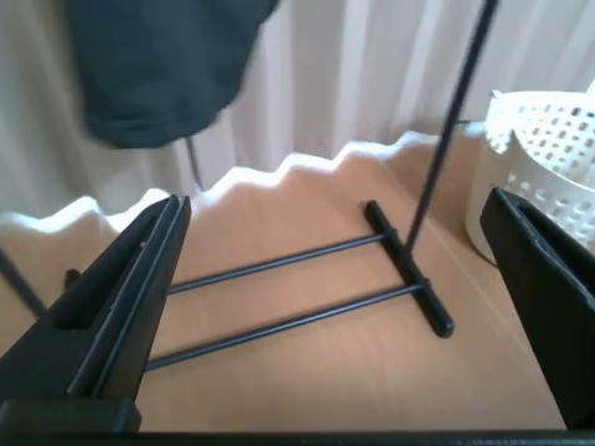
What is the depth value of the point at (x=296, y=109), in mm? approx. 1114 millimeters
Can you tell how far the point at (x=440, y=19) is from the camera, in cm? approx. 105.7 centimeters
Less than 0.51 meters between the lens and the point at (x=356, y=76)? no
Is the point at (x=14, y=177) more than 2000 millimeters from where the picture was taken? no
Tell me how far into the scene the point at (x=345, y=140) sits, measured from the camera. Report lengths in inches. approx. 48.2 inches
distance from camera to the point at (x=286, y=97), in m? approx. 1.064 meters
